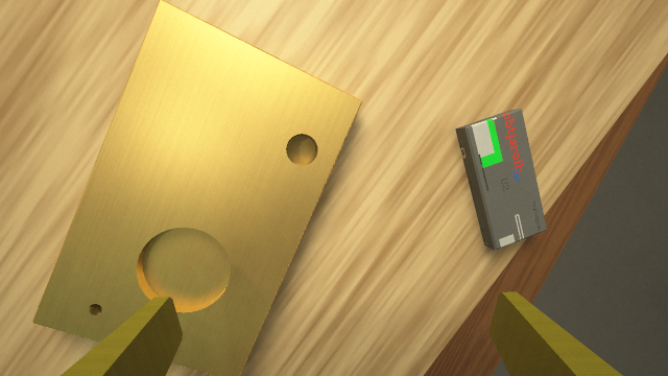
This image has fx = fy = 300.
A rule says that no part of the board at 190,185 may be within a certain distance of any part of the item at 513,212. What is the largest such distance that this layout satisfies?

Approx. 46 millimeters.

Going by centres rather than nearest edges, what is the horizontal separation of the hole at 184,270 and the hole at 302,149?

Approx. 64 millimeters.

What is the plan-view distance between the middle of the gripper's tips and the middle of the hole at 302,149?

Approx. 48 millimeters.

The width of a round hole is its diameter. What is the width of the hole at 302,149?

Approx. 12 millimeters.

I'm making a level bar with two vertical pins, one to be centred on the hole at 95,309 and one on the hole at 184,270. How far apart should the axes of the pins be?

Approx. 35 millimeters.

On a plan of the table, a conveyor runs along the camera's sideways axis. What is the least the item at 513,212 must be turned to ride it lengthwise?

Approx. 72°.

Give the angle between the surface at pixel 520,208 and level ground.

Approx. 0°.

